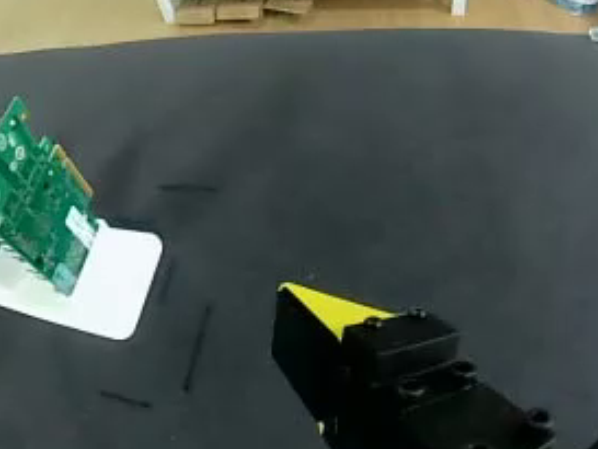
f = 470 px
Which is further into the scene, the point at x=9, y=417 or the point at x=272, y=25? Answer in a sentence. The point at x=272, y=25 is more distant.
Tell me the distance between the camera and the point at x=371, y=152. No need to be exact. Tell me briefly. Maybe 34 cm.
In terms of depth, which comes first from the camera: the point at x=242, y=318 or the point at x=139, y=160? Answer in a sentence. The point at x=242, y=318 is closest.
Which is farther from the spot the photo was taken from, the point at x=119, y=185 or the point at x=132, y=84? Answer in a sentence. I think the point at x=132, y=84.
